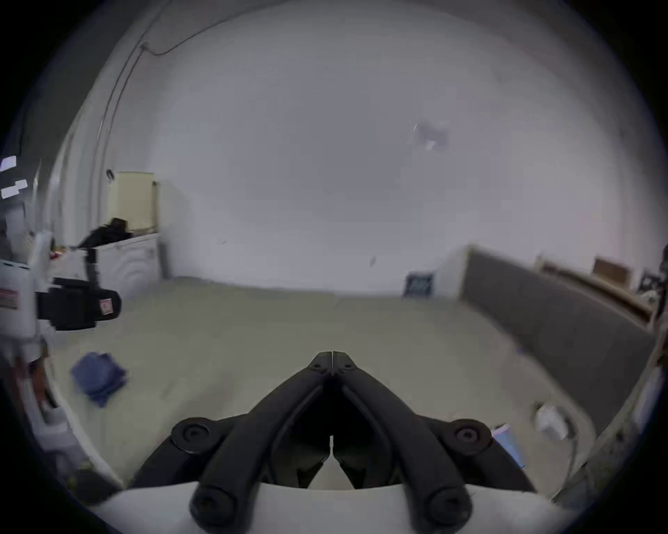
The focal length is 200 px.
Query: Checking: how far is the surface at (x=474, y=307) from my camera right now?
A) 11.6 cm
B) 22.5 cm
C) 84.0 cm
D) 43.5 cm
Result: C)
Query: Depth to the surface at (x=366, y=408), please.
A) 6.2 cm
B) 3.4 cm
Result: A)
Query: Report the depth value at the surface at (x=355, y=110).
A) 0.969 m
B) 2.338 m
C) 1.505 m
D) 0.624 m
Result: A)
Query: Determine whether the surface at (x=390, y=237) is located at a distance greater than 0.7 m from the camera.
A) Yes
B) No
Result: A)
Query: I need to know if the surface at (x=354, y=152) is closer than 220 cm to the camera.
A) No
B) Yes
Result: B)
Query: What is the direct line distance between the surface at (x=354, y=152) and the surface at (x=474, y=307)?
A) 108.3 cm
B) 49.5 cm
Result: A)
